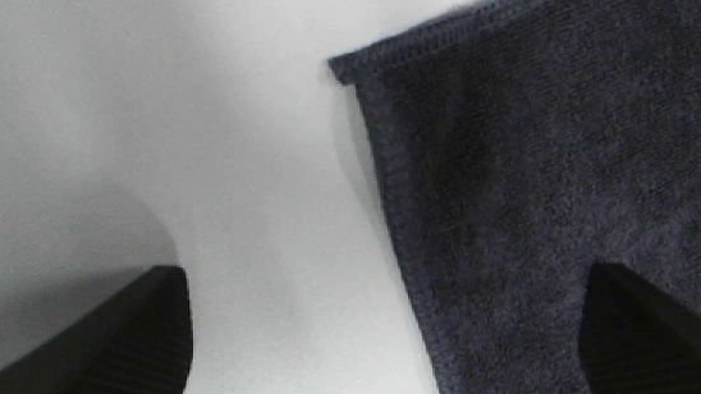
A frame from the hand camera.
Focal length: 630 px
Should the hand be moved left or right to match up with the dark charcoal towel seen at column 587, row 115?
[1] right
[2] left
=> 1
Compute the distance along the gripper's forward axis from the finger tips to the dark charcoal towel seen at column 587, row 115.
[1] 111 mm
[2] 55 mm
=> 2
